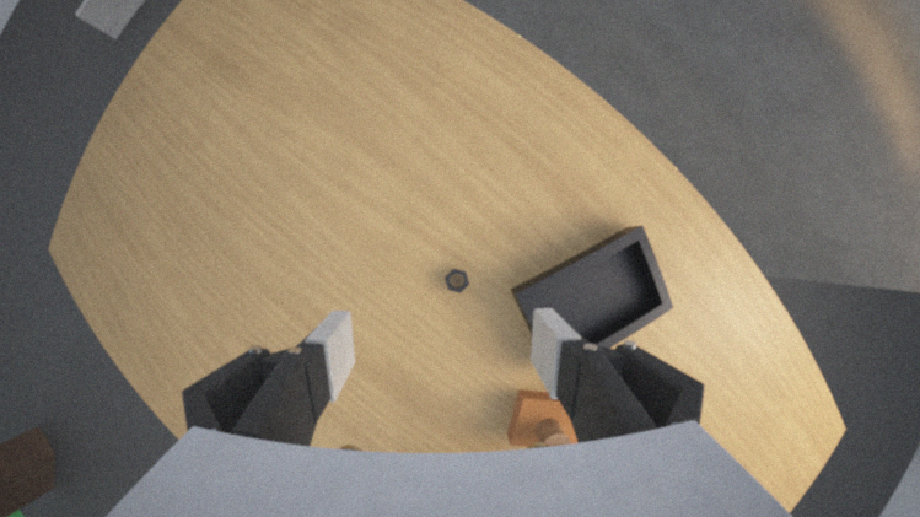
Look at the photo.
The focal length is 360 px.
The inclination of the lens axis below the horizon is 88°.
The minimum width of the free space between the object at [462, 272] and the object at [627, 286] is 3.1 cm.
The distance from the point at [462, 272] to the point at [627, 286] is 13.1 cm.
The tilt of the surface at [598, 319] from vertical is 90°.
